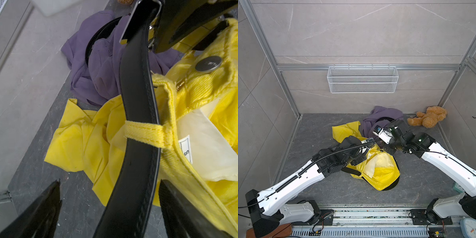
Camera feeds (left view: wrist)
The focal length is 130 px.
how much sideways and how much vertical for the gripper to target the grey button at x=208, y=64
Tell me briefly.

Shift it 74 mm to the right and 74 mm up.

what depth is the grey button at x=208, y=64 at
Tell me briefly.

The depth is 100 mm.

